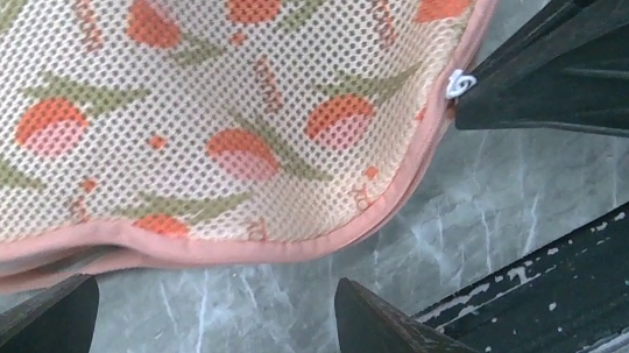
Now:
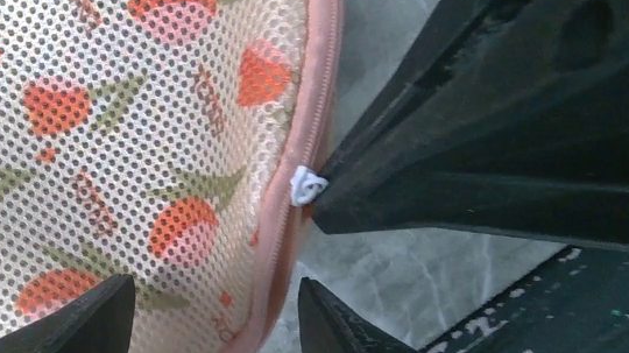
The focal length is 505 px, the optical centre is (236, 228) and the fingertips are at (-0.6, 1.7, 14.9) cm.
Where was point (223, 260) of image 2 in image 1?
[375, 142]
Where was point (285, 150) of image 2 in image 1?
[457, 51]
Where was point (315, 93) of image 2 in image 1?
[481, 19]
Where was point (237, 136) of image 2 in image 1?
[405, 45]
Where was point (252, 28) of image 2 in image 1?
out of view
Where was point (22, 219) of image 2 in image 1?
[214, 83]
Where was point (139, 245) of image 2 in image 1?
[297, 126]
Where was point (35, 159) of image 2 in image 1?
[228, 39]
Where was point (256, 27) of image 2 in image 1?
out of view
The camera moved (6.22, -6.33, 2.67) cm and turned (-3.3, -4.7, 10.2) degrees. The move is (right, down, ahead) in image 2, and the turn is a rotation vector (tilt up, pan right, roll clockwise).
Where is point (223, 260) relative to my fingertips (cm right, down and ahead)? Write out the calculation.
Match in image 1: (375, 142)
Lens distortion: small
Without the rotation = (375, 142) rotated by (3.3, 4.7, -10.2) degrees = (402, 81)
Parallax in x = 402 − 223 = 179 px
Pixels from centre = 402 − 236 = 166 px
Depth = (focal length × move right − pixels from centre × move ahead) / parallax = (505 × 6.22 − 166 × 2.67) / 179 = (3141.1 − 443.22) / 179 = 2697.88 / 179 = 15.1 cm
Right of the camera = (x − centre x) × depth / focal length = (223 − 236) × 15.1 / 505 = -0.4 cm
Down from the camera = (y − centre y) × depth / focal length = (260 − 228) × 15.1 / 505 = 1.0 cm
From the fingertips = (right, down, depth) − fingertips = (-0.4, 1.0, 15.1) − (-0.6, 1.7, 14.9) = (0.2, -0.7, 0.2) cm
Would the fingertips close on that exact spot? maybe
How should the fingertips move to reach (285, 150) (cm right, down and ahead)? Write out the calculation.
Match in image 1: (457, 51)
Lens distortion: small
Without the rotation = (457, 51) rotated by (3.3, 4.7, -10.2) degrees = (474, -33)
Parallax in x = 474 − 285 = 189 px
Pixels from centre = 474 − 236 = 238 px
Depth = (focal length × move right − pixels from centre × move ahead) / parallax = (505 × 6.22 − 238 × 2.67) / 189 = (3141.1 − 635.46) / 189 = 2505.64 / 189 = 13.3 cm
Right of the camera = (x − centre x) × depth / focal length = (285 − 236) × 13.3 / 505 = 1.3 cm
Down from the camera = (y − centre y) × depth / focal length = (150 − 228) × 13.3 / 505 = -2.1 cm
From the fingertips = (right, down, depth) − fingertips = (1.3, -2.1, 13.3) − (-0.6, 1.7, 14.9) = (1.9, -3.8, -1.6) cm
Would the fingertips close on that exact spot? no
